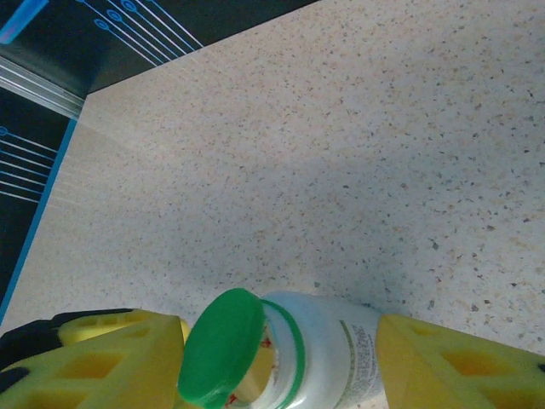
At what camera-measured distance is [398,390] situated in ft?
0.254

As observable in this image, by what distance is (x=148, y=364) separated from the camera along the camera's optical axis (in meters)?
0.071

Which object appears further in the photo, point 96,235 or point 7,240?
point 7,240

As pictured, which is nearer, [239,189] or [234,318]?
[234,318]

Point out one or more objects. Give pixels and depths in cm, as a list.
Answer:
- white pill bottle (332, 349): 12.1 cm
- green flip cap (223, 349): 10.2 cm

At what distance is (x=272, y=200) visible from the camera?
0.271m

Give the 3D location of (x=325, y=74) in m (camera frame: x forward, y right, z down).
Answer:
(0.277, 0.043, -0.111)

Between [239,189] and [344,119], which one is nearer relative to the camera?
[344,119]

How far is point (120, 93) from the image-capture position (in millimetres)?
551

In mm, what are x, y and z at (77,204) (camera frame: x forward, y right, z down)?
(520, -308, -6)

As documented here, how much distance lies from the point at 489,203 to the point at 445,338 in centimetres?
13.1

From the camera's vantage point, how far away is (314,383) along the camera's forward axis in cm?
11.3

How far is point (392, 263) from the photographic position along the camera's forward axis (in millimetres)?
197

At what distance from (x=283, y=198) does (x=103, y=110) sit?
46.5 cm

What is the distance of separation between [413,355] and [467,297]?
0.123m

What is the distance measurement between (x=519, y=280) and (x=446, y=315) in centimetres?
3.8

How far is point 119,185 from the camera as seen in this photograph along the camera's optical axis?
45.0 centimetres

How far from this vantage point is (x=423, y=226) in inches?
7.59
